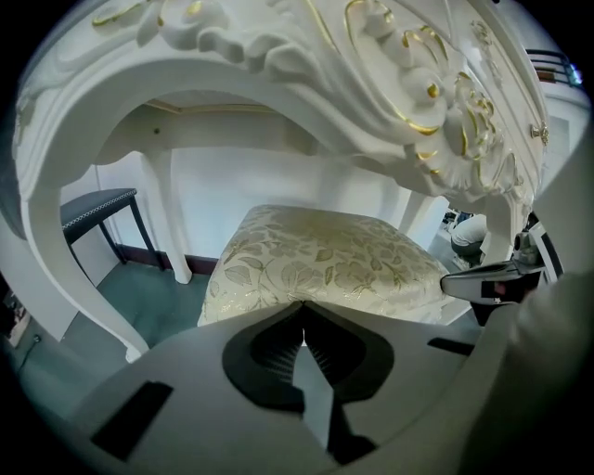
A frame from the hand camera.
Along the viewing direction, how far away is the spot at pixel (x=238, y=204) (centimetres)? It's 45.7 centimetres away.
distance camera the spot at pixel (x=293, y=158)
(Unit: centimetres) Roughly 40.8 centimetres.
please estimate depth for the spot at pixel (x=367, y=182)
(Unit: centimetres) The spot at pixel (x=367, y=182) sits about 47.7 centimetres away.
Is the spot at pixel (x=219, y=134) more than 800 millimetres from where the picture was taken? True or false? false
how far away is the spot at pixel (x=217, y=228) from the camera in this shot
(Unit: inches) I'd say 19.2 inches.
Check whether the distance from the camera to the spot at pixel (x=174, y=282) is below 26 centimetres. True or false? false
